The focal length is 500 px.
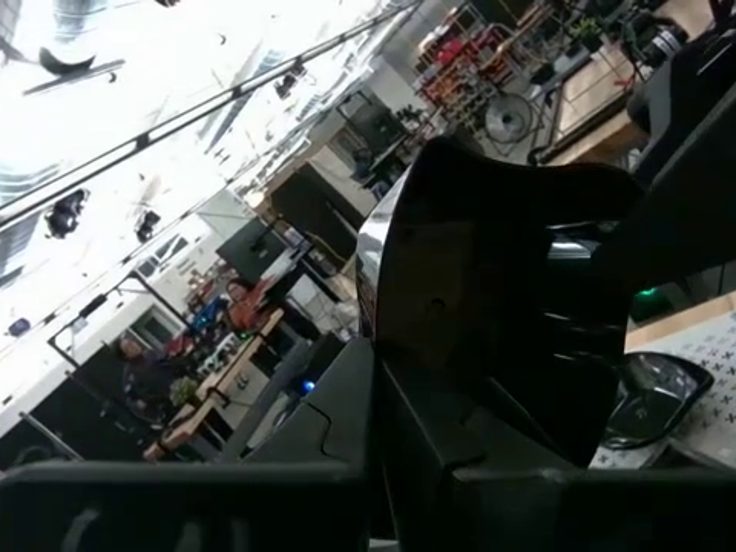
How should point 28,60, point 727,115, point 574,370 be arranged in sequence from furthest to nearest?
point 28,60 → point 574,370 → point 727,115

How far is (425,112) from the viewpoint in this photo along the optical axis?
5.21 metres

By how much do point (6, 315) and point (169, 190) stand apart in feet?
5.77

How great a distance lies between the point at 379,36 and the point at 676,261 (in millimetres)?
5535

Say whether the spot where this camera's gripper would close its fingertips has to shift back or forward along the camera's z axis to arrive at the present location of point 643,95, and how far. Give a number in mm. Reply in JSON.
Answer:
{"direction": "forward", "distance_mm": 90}

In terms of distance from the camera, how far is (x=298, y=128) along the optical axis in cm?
513.3

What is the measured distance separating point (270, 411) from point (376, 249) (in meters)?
3.63

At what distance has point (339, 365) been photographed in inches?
3.58

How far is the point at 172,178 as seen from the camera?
4683 mm

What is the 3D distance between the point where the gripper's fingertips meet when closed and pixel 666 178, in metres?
0.07

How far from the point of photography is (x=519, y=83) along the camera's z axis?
4.86 metres

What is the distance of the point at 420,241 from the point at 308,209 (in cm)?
479.6

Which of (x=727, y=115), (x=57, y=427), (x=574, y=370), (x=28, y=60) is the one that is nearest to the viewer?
(x=727, y=115)

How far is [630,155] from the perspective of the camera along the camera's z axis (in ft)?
4.34

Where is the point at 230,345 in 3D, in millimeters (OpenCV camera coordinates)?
(-1000, 506, 3542)

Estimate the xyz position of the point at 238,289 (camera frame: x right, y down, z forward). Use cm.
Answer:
(-102.3, 10.3, 384.6)

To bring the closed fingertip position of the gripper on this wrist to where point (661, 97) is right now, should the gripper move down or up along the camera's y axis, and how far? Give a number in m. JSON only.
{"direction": "up", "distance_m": 0.080}

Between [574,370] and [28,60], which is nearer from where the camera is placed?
[574,370]

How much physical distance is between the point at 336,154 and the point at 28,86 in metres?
3.07

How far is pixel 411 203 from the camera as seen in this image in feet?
0.41

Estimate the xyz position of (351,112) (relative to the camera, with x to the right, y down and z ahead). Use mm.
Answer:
(-179, -1711, 5219)

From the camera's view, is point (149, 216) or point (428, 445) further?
point (149, 216)

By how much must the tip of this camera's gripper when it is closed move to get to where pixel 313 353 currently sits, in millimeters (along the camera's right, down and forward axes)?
(-389, 521, 3341)

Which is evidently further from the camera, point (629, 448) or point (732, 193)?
point (629, 448)

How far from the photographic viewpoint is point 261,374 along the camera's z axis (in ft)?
11.70

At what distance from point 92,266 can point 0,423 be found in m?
1.48

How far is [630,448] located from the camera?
344 mm
